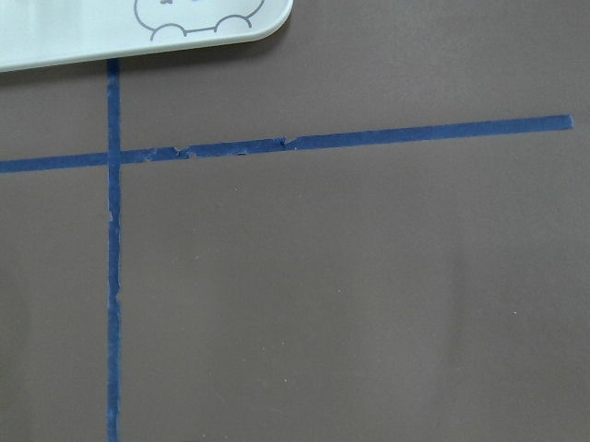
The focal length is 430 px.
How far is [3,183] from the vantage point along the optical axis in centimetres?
33.2

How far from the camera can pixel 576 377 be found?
10.73 inches

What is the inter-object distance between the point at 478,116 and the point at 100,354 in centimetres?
31.8

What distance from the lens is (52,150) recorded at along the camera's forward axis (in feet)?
1.081

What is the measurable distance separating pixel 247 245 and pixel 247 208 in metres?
0.027

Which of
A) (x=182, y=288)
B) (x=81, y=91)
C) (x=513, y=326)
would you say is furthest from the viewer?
(x=81, y=91)

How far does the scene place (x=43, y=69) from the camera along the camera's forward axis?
33.7 cm

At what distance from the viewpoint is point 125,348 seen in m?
0.309

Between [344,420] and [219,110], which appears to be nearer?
[344,420]

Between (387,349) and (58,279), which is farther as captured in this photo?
(58,279)

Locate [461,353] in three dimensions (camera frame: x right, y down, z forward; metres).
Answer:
(0.109, 0.089, 0.282)

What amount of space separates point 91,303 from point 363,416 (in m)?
0.210

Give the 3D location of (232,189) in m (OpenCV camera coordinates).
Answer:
(-0.046, -0.022, 0.310)

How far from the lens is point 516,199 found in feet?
0.939

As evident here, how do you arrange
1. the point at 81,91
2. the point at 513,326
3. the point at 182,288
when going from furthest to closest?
the point at 81,91
the point at 182,288
the point at 513,326

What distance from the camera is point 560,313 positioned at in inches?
10.91

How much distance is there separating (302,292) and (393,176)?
0.337 feet

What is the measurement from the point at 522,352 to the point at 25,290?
35.7 cm

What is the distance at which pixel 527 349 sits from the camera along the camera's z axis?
10.92 inches

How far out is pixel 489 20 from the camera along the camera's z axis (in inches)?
11.76

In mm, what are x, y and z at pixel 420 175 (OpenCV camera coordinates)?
(86, -31, 295)
